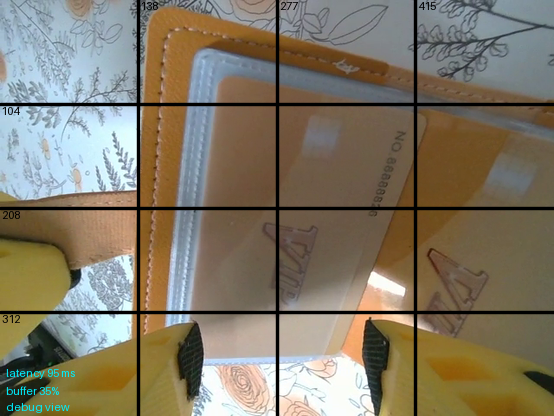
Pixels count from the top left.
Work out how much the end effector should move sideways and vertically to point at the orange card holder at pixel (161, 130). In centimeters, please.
2.8 cm to the left, 5.5 cm up
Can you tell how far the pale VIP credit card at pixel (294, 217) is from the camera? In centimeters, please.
Roughly 9.0 cm
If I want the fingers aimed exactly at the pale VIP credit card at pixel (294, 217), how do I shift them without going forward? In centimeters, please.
0.3 cm to the right, 3.1 cm up
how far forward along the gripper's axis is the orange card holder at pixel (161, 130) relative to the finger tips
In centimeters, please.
Roughly 0.7 cm
